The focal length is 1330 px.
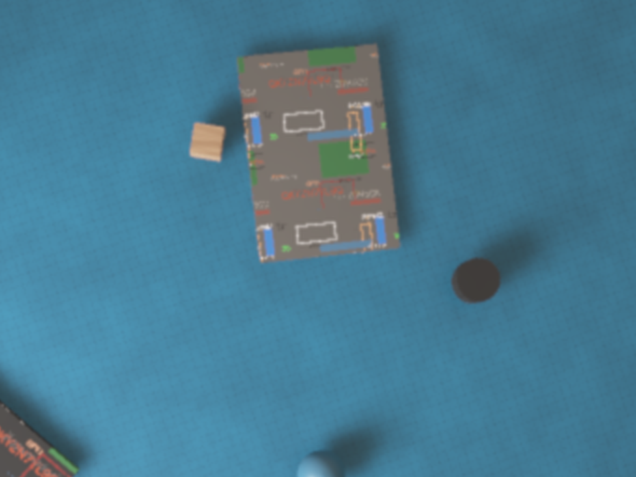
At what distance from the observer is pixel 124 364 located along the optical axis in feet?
3.659

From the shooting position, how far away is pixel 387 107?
3.762 ft

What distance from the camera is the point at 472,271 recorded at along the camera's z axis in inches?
43.51

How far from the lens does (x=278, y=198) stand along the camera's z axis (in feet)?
3.687

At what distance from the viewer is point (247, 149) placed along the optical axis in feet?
3.723

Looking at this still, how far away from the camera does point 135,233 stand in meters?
1.126

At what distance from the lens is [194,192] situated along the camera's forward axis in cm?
113.2

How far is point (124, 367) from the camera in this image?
3.658 feet

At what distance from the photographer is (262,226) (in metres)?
1.121
